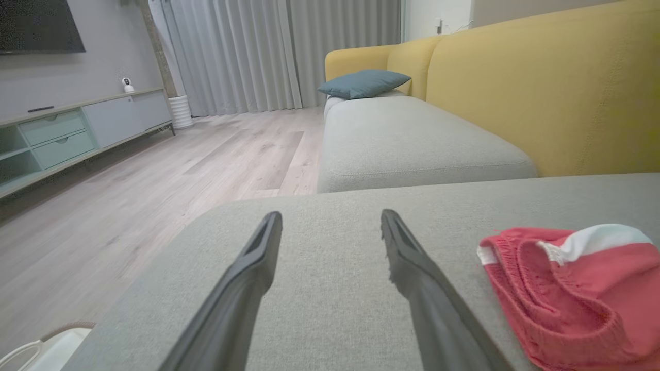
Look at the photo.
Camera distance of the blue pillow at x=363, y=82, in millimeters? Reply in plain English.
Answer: I'd estimate 1625 millimeters.
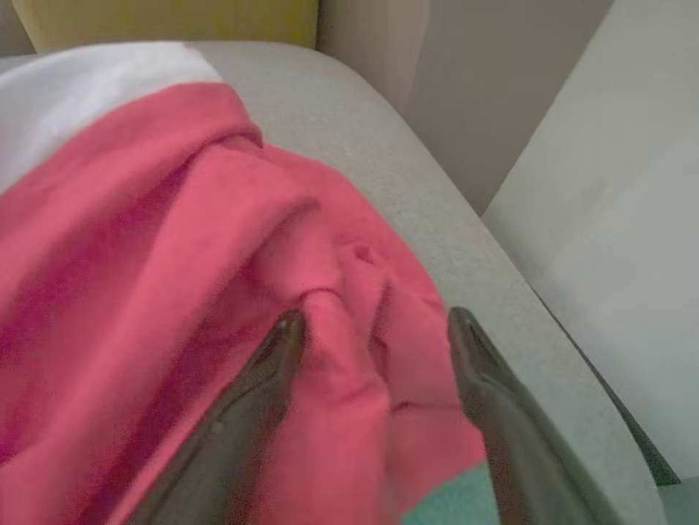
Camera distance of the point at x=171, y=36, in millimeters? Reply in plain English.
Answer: I'd estimate 385 millimeters.
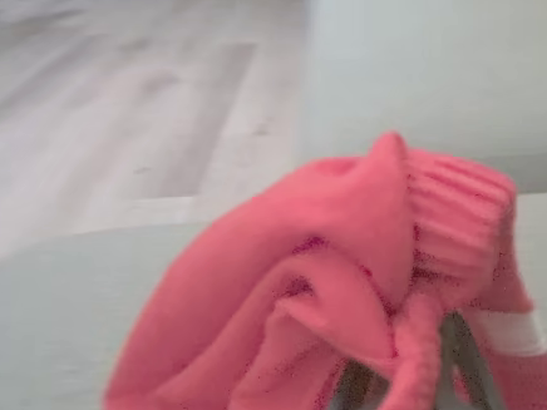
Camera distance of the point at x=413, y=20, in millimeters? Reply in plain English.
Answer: I'd estimate 965 millimeters.
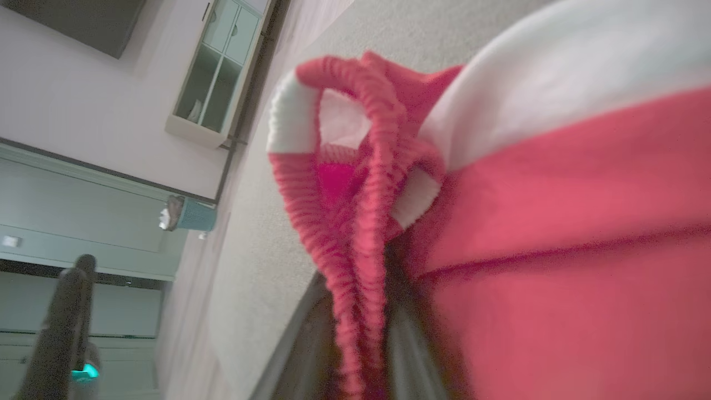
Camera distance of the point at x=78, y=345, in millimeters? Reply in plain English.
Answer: I'd estimate 174 millimeters.
